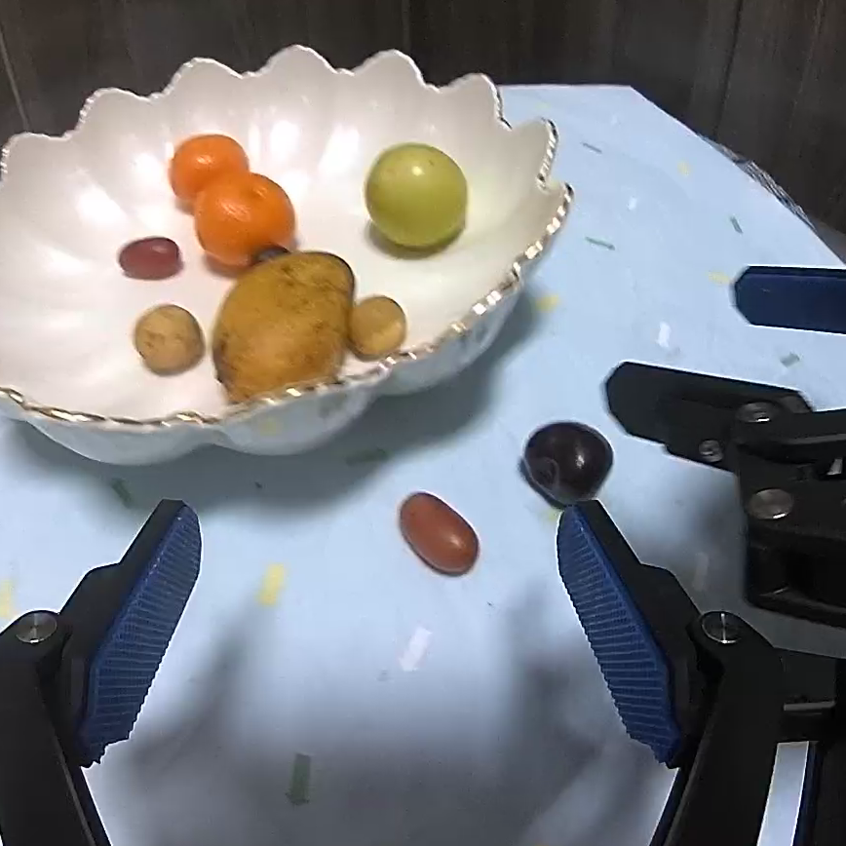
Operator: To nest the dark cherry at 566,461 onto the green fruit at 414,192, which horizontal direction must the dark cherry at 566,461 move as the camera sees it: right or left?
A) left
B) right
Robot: A
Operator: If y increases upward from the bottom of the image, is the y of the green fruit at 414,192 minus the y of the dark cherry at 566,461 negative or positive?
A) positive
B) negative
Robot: A
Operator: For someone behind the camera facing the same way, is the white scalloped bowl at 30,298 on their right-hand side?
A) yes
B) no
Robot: B
